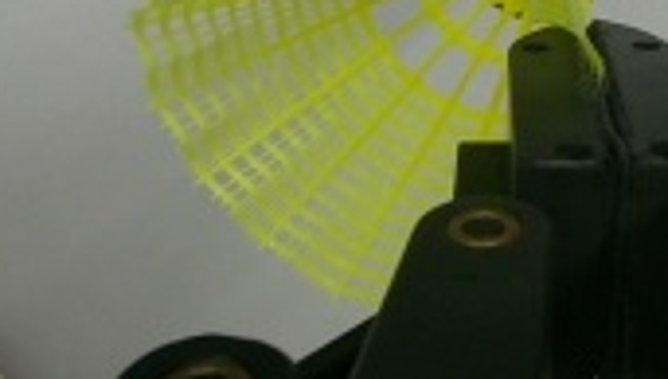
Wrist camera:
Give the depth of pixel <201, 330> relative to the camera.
Looks like 23.8 cm.
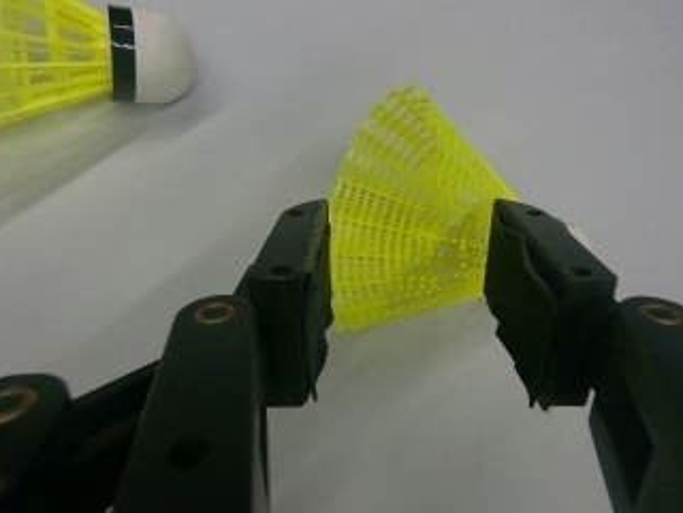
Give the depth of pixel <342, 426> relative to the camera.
Looks like 13.7 cm.
